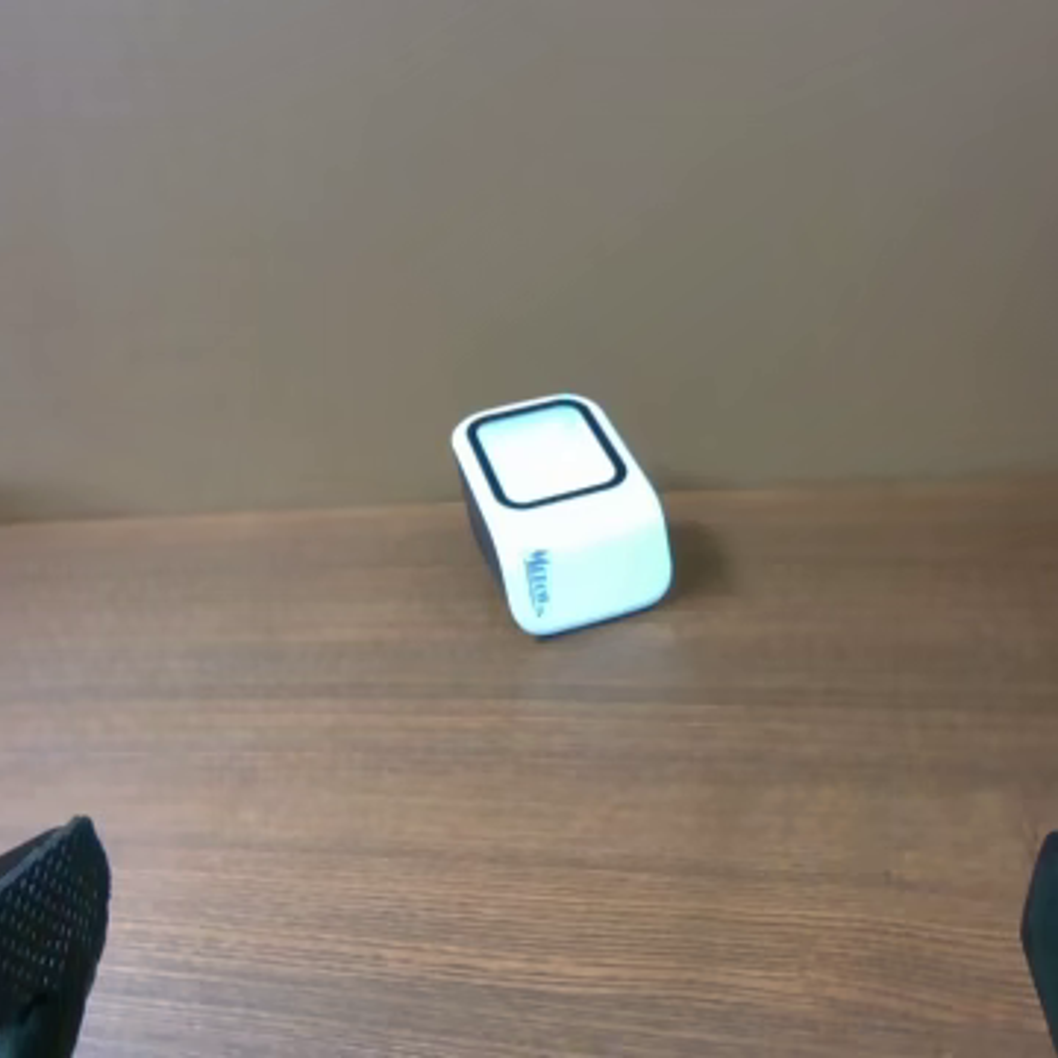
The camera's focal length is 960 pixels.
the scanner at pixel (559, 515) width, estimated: 9.3 centimeters
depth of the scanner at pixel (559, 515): 48.5 centimeters
